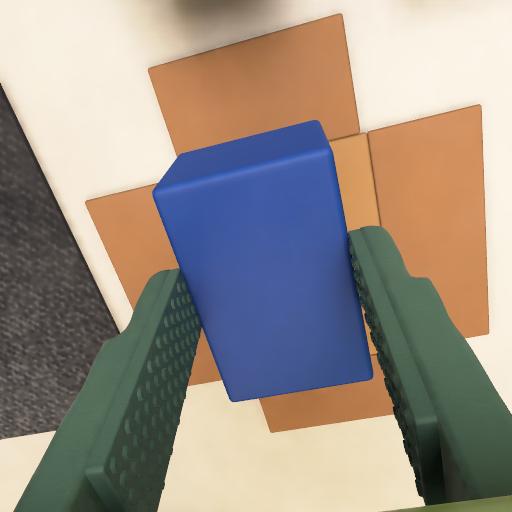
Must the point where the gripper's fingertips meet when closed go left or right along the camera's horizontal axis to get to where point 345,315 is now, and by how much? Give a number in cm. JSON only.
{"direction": "right", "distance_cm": 2.2}

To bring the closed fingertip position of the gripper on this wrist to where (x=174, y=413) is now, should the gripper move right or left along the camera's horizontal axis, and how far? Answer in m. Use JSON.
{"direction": "left", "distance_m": 0.024}

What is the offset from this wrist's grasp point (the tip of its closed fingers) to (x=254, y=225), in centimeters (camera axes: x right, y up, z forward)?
(-0.5, 1.1, -2.1)

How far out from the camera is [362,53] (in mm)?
212

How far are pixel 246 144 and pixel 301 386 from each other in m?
0.081

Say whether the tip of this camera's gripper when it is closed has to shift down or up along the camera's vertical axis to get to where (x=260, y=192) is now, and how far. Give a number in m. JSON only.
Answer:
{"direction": "up", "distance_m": 0.020}

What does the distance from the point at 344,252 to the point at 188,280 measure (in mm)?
46

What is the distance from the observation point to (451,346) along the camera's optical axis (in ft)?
0.254

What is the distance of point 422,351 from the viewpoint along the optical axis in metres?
0.078

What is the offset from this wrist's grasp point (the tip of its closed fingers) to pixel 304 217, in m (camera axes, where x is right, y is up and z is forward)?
(0.008, 0.013, -0.023)

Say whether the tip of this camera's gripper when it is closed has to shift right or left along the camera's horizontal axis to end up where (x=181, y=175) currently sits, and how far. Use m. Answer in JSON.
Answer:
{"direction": "left", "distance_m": 0.026}

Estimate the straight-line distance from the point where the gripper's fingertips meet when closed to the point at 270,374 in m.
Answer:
0.036

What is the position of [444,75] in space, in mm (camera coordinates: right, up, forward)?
(89, 85, 214)

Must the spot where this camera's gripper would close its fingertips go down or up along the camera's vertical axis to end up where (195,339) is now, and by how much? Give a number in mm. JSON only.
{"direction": "down", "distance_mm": 22}

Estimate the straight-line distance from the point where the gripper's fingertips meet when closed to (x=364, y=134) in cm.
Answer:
11.3

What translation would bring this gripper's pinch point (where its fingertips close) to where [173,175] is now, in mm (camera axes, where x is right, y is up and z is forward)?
(-29, 26, -16)

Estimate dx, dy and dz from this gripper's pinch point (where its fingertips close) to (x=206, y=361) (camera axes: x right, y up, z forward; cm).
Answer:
(-3.7, -6.6, 14.9)

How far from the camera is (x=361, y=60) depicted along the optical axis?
0.213 meters

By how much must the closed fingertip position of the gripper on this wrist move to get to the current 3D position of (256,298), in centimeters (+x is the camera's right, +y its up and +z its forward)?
(-0.5, -1.0, -1.0)

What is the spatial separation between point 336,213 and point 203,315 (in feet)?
0.168
